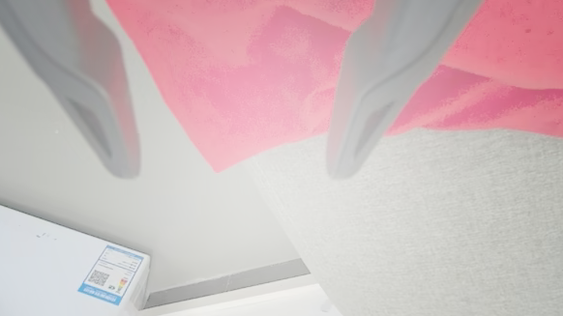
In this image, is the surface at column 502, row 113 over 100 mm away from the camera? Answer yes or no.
yes
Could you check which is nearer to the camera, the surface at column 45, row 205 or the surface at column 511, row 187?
The surface at column 511, row 187 is in front.
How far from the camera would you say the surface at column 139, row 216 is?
About 785 mm from the camera.
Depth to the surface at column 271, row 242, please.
Roughly 775 mm from the viewpoint.
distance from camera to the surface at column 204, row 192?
Close to 737 mm.
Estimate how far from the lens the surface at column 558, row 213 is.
About 232 mm from the camera.
